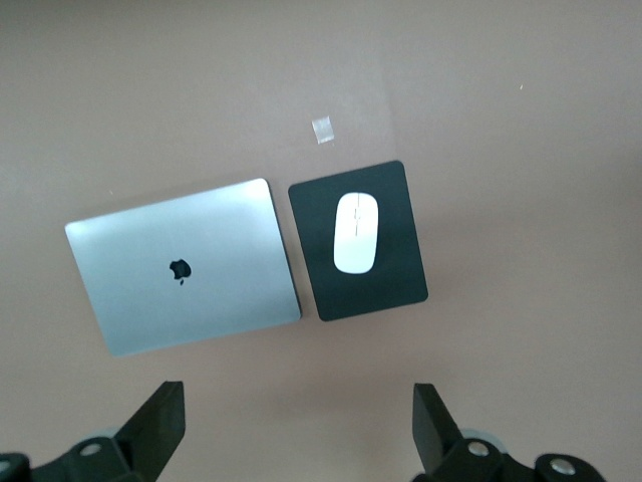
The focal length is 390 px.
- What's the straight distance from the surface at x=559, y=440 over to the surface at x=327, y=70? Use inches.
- 25.7 inches.
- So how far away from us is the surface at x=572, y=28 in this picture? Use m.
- 0.485 meters.
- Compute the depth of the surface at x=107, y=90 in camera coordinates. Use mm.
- 523 millimeters.
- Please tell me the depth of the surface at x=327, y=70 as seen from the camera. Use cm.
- 50.7 centimeters.
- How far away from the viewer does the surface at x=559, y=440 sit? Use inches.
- 23.8 inches.
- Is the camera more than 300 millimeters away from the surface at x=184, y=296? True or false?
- True.
